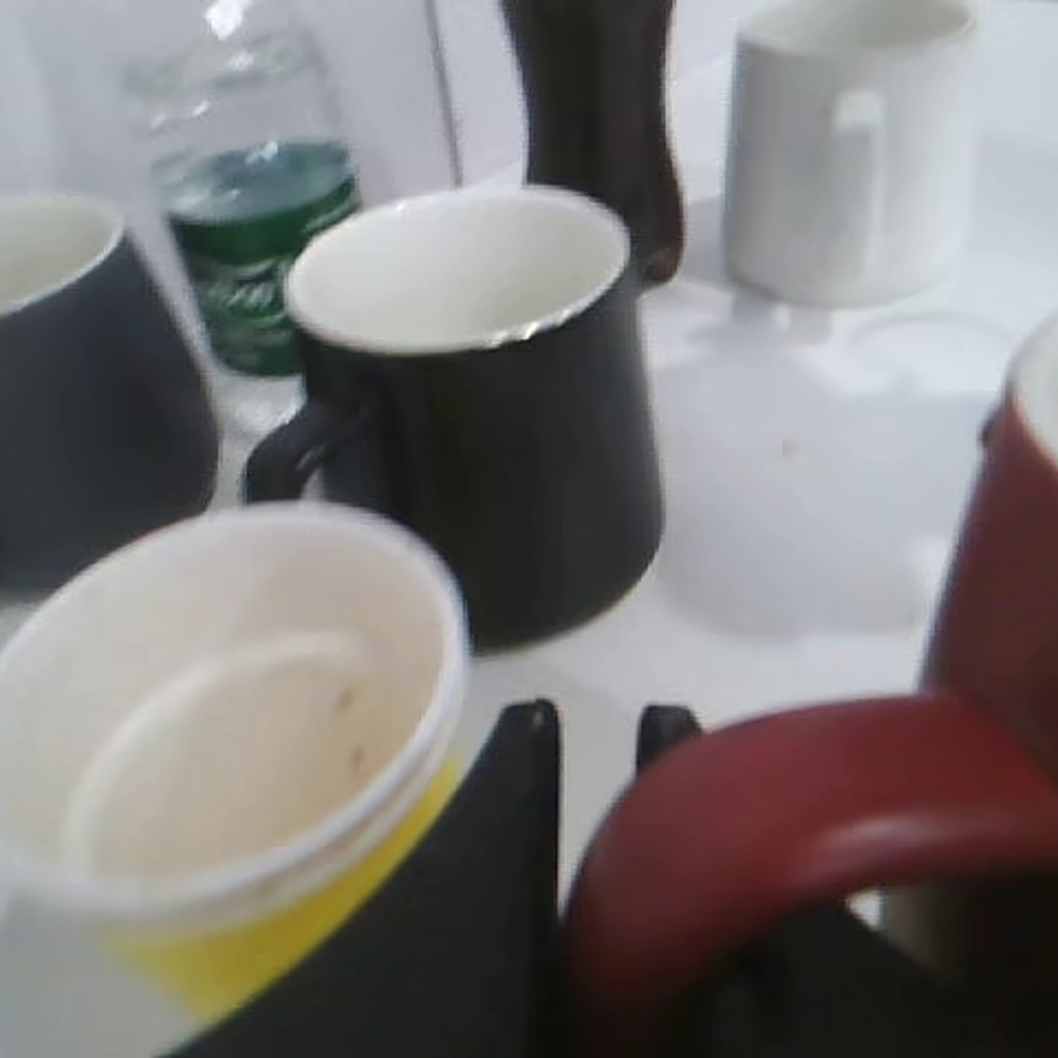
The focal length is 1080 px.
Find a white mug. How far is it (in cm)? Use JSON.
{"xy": [851, 89], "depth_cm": 31.1}
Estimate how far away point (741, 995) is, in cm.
6.7
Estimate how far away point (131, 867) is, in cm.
15.6
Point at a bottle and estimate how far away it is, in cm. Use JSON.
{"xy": [230, 98], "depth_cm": 27.8}
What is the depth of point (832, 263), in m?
0.350
